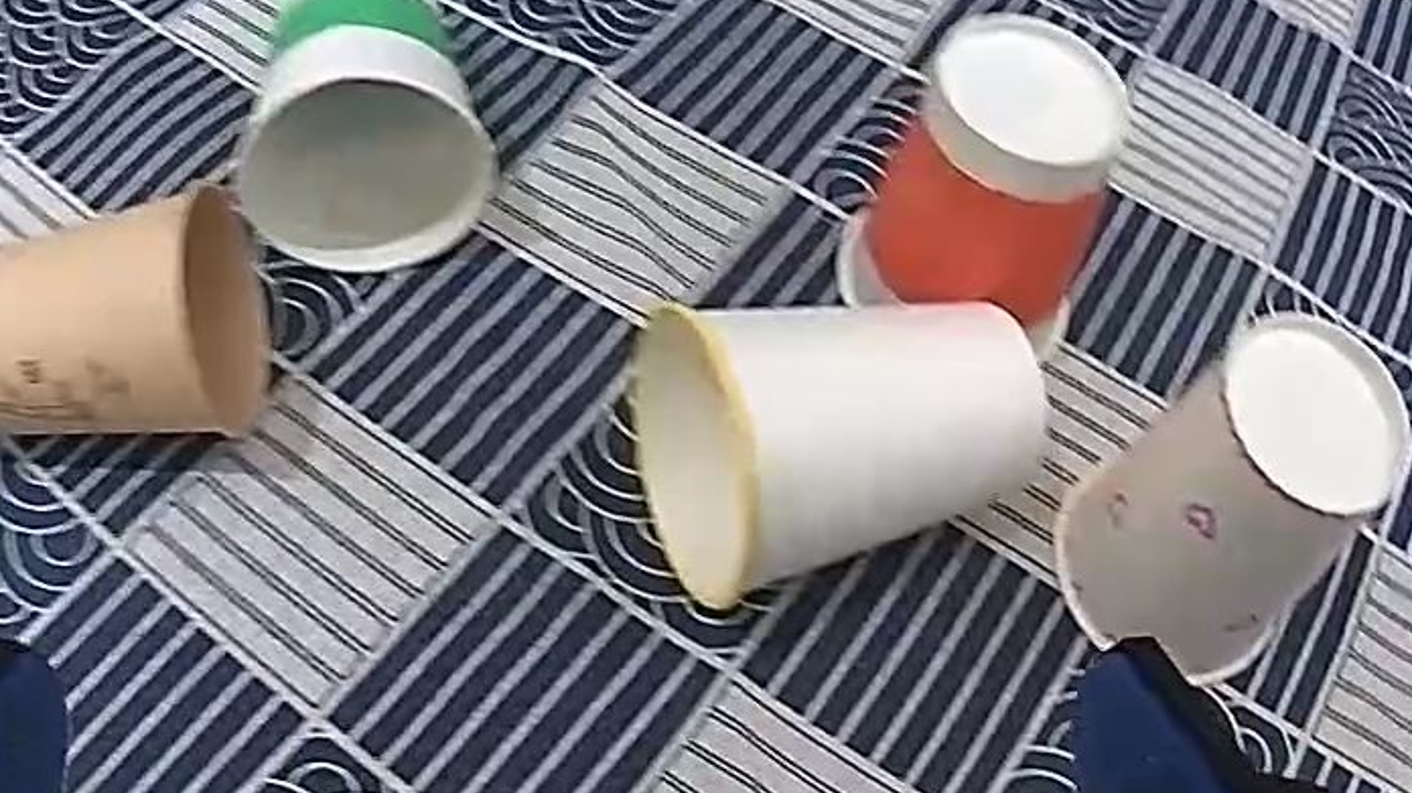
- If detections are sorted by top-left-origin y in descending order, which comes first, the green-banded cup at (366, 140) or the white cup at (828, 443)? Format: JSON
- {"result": "the white cup"}
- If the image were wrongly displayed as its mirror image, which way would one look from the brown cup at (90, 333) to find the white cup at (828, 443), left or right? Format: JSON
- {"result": "left"}
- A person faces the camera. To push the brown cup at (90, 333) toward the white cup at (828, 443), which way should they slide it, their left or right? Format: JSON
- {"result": "left"}
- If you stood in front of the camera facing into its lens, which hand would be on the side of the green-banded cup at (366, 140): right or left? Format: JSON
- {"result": "right"}
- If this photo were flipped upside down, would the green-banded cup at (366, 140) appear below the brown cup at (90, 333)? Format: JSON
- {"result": "yes"}
